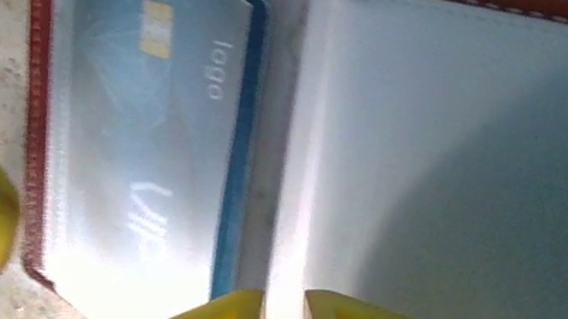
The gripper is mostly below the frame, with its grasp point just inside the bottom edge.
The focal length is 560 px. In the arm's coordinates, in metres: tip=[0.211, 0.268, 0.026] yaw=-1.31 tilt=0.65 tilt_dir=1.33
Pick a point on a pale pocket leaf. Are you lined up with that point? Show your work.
Pale pocket leaf: pixel (288, 194)
Spot straight below the gripper: (323, 286)
Gap right in the picture ≈ -0.006 m
Gap up in the picture ≈ 0.017 m
Picture right, in the arm's axes = (cos(yaw), sin(yaw)) = (cos(-1.31), sin(-1.31)) = (0.258, -0.966)
Picture up, in the arm's axes = (-sin(yaw), cos(yaw)) = (0.966, 0.258)
Move = gap right × picture right + gap up × picture up = -0.006 × (0.258, -0.966) + 0.017 × (0.966, 0.258) = (0.015, 0.010) m
New position = tip + move = (0.211, 0.268) + (0.015, 0.010) = (0.226, 0.278) m
Length of the move = √(0.015² + 0.010²) = 0.018 m
Lined up (within 0.02 m)? 0.018 < 0.02, so yes
